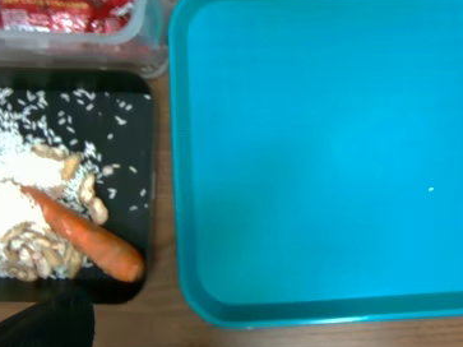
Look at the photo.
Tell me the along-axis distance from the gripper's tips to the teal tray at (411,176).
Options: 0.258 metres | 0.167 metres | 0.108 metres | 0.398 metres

0.258 metres

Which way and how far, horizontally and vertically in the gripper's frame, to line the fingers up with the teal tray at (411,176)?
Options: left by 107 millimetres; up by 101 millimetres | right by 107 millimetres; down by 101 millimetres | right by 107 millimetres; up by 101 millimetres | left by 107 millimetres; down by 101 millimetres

right by 107 millimetres; down by 101 millimetres

